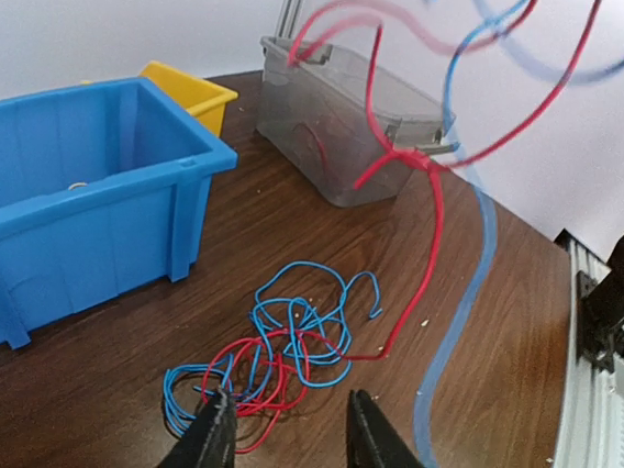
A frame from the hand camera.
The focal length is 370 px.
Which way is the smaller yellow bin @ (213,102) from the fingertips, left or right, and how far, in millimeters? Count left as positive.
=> 84
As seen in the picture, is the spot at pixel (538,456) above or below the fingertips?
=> below
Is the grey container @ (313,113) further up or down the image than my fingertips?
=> up
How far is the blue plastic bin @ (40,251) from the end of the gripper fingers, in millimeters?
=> 172
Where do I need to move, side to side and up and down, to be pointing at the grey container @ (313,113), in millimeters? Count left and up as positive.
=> (-24, 25)
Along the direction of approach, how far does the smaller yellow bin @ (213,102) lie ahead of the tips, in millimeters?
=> 332
